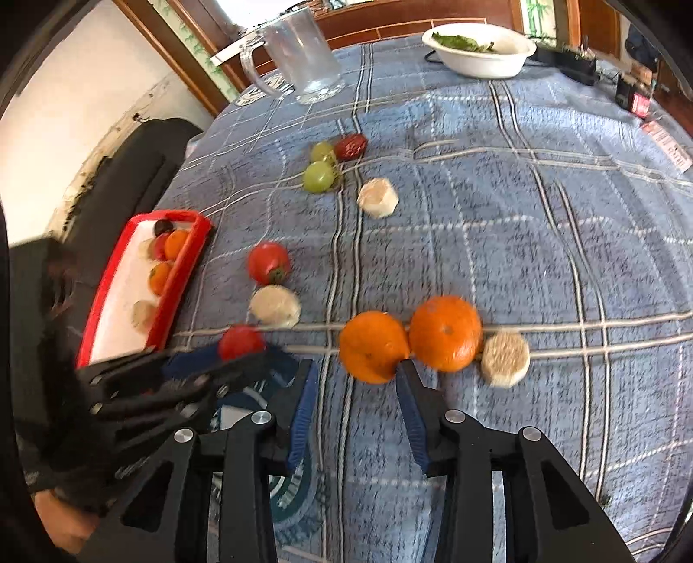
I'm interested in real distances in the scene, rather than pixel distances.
What is the direct line distance between pixel (309, 112) and pixel (542, 413)?
I get 15 inches.
What is the distance between the camera and pixel (266, 151)?
Estimated at 10 inches.
Need the farther of pixel (201, 285) and pixel (333, 467) from the camera.
Probably pixel (201, 285).
distance from camera to pixel (542, 413)?
Somewhere near 4 inches.
Does pixel (309, 112) sit beyond the 6 inches mark from the camera?
Yes.
What's the distance from my viewpoint to pixel (349, 399)?
Depth: 6 inches.
